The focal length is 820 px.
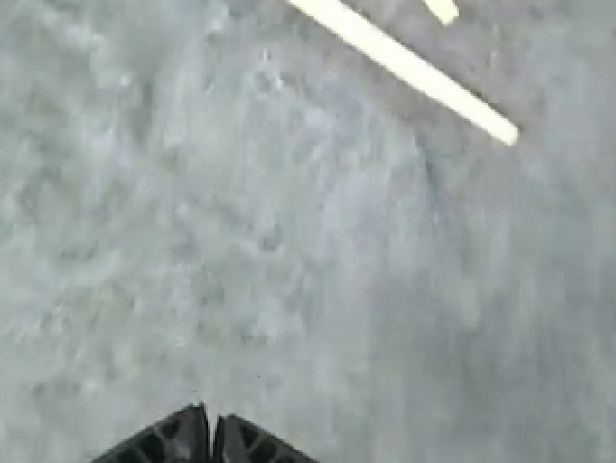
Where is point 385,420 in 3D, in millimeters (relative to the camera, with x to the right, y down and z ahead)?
(18, 45, 193)

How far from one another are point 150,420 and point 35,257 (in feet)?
0.150

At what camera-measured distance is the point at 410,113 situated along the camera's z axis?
0.594 ft

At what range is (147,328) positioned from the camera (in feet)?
0.593

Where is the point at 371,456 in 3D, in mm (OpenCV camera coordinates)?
(15, 54, 195)

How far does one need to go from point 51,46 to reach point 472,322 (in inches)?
4.35

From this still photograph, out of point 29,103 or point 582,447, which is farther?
point 582,447

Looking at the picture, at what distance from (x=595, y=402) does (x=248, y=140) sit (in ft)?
0.343

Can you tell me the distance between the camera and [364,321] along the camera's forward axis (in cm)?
18.8

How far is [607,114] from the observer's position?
7.39 inches

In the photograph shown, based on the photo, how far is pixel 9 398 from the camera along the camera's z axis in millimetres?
179

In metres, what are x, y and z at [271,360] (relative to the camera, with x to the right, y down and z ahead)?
(-0.008, 0.030, 0.187)

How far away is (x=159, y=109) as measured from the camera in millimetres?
173

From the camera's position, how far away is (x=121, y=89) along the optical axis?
0.561ft

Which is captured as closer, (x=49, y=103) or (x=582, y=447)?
(x=49, y=103)

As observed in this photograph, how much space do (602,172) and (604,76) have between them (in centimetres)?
2.1

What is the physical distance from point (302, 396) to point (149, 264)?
4.7 centimetres

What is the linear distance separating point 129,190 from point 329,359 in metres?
0.059

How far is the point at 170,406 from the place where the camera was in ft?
0.608

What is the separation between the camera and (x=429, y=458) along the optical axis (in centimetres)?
19.7
